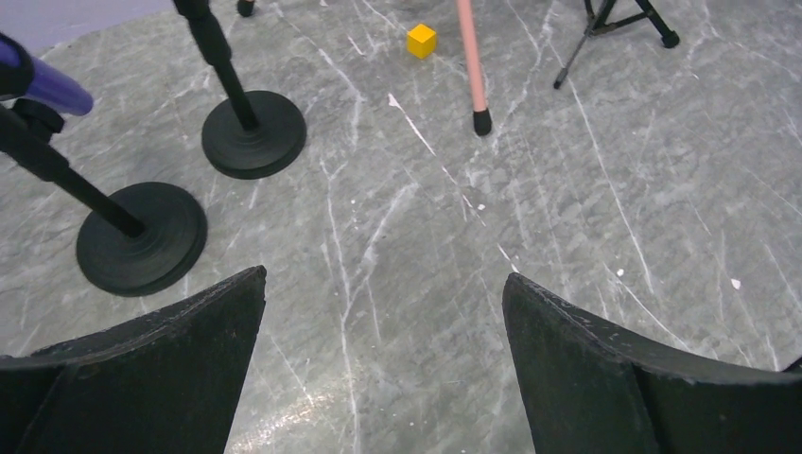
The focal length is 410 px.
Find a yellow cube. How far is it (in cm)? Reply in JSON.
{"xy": [422, 37], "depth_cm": 47.7}
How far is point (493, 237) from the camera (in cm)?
39.5
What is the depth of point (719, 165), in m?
0.43
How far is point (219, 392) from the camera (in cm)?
11.2
